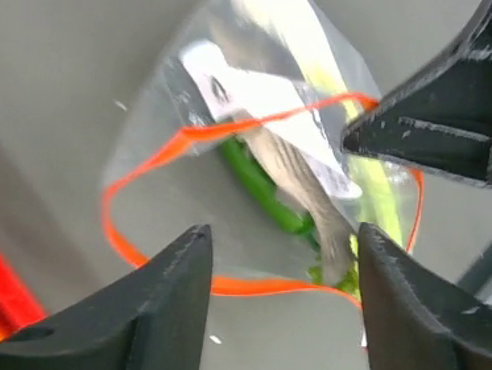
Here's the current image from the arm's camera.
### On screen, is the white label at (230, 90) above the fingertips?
Yes.

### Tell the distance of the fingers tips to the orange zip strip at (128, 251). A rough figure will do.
Approximately 24 cm.

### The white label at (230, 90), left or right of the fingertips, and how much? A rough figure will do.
Looks like 3 cm to the left.

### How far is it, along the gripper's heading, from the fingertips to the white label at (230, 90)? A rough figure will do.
13 cm along the approach axis.

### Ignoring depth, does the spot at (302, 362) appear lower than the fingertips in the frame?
Yes.

